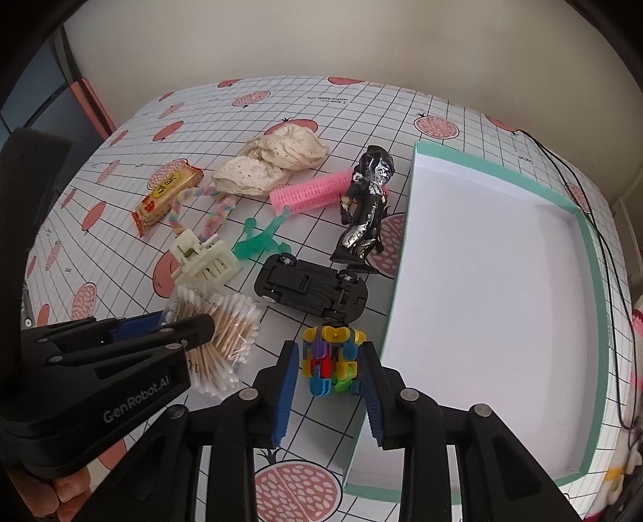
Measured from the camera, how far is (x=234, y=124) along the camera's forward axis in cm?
30.7

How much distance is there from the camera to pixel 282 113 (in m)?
0.305

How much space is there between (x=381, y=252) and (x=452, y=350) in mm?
94

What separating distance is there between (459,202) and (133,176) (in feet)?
1.567

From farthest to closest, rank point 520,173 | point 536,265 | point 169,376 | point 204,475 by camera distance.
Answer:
point 520,173, point 536,265, point 204,475, point 169,376

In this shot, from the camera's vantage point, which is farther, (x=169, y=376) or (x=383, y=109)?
(x=383, y=109)

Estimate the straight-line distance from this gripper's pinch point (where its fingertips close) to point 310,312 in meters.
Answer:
0.035

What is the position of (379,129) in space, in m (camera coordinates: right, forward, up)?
(0.068, 0.268, 0.198)

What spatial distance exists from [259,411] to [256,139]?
0.244 meters

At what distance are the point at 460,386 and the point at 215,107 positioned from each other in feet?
1.846

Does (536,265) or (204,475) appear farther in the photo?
(536,265)

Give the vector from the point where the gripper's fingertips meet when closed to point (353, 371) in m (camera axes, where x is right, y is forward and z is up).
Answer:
(0.015, 0.007, -0.014)

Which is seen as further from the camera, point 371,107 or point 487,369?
point 371,107

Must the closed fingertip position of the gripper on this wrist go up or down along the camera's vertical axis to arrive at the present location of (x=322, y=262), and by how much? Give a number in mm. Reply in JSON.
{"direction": "up", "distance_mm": 54}

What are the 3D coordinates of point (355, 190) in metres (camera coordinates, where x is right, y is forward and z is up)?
(0.020, 0.163, 0.065)

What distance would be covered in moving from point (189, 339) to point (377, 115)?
345 mm

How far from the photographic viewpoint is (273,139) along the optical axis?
202mm

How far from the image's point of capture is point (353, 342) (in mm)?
137

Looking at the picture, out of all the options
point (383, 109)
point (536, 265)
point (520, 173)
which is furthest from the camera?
point (383, 109)

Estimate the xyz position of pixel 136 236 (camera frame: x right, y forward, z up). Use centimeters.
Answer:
(-23.2, 23.3, 5.8)

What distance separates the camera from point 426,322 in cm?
16.7

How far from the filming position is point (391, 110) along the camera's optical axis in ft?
0.953

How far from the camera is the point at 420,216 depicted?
20.4 centimetres

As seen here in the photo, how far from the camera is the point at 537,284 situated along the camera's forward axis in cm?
16.8

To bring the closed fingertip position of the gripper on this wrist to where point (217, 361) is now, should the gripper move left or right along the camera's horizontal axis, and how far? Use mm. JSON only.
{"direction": "left", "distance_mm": 70}

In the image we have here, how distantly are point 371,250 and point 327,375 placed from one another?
95mm

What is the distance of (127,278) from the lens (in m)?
0.210
